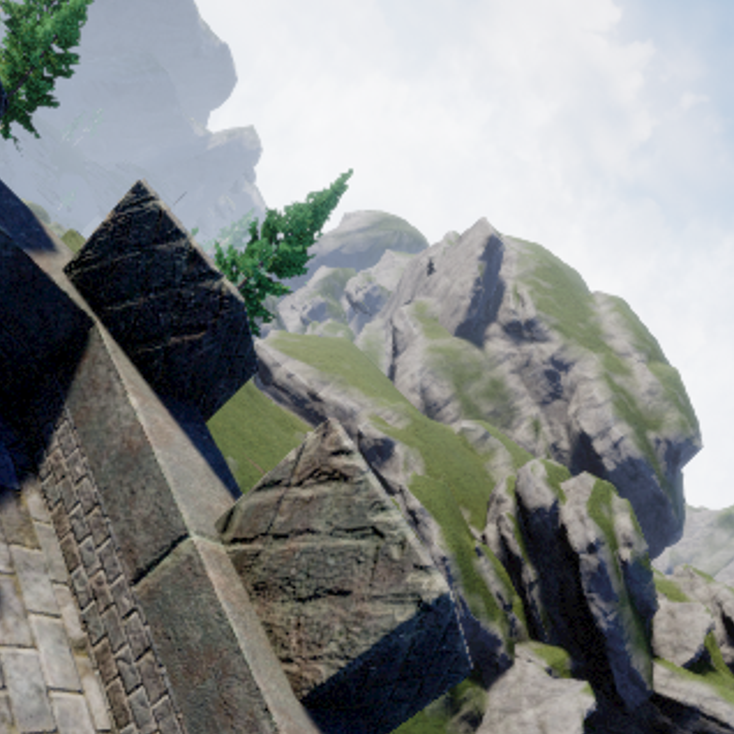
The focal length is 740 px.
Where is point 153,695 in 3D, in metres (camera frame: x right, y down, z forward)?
(-1.23, 1.90, 3.92)

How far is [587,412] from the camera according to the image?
79.6 m

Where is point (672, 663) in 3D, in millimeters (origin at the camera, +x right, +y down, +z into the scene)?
(22293, 22225, 55634)

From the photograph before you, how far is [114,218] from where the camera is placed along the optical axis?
574cm

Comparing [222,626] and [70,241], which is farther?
[70,241]

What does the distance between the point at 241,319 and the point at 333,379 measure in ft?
209

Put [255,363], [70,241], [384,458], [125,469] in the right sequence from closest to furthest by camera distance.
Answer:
[125,469], [255,363], [70,241], [384,458]

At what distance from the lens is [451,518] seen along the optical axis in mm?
56087

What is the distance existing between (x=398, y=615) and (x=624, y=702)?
56918 mm

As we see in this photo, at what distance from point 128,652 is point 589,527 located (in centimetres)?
5382

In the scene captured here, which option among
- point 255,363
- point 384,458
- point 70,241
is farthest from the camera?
point 384,458

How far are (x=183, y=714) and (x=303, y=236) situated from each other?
34807mm

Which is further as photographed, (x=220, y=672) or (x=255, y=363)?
(x=255, y=363)

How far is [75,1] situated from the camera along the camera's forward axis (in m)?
40.5

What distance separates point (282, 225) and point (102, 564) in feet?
110

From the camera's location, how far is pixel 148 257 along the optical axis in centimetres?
562

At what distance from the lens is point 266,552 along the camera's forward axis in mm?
4319

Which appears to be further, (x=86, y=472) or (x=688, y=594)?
(x=688, y=594)

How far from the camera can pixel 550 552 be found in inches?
2217

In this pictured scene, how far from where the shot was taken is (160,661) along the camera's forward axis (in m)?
4.00

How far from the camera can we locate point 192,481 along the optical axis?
4.84 metres

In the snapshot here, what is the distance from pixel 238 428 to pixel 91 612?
154 ft

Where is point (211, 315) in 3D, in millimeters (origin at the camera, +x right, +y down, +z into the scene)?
(-1168, -359, 5429)
